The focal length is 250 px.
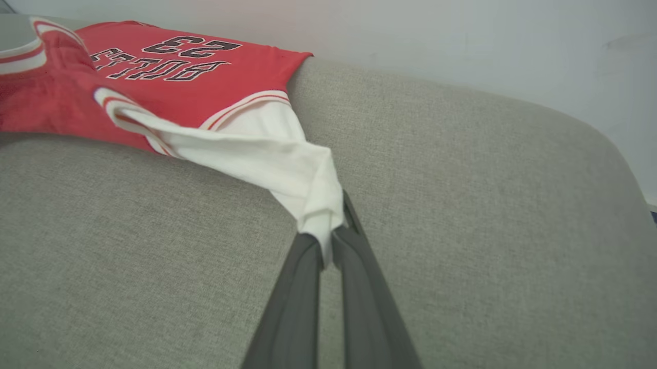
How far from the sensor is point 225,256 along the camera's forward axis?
167mm

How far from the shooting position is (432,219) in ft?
0.625

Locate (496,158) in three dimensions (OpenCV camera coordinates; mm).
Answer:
(157, -22, 230)

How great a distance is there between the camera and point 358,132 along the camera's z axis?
0.233 meters

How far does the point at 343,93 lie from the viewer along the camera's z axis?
26.5 cm

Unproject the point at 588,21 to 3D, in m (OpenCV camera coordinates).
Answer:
(0.363, -0.224, 0.320)

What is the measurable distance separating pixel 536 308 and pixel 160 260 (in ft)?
0.835

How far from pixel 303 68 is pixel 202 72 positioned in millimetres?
107

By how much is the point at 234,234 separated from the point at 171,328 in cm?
6.5

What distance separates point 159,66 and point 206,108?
0.337ft

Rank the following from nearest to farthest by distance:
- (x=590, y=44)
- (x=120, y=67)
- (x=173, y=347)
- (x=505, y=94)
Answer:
(x=173, y=347)
(x=120, y=67)
(x=590, y=44)
(x=505, y=94)

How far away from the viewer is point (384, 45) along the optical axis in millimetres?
433

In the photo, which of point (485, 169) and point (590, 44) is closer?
point (485, 169)

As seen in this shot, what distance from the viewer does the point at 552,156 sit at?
9.42 inches

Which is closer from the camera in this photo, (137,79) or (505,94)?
(137,79)

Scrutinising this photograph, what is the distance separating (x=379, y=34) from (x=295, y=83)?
0.243 metres

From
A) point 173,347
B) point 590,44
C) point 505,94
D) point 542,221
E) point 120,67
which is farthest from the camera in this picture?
point 505,94

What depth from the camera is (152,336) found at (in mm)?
143

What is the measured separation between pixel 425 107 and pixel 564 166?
14.5 cm

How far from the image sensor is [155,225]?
0.575ft

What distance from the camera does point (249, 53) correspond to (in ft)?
0.947

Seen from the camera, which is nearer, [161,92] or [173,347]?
[173,347]

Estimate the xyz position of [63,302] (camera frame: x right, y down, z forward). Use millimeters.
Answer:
(-168, 77, 148)
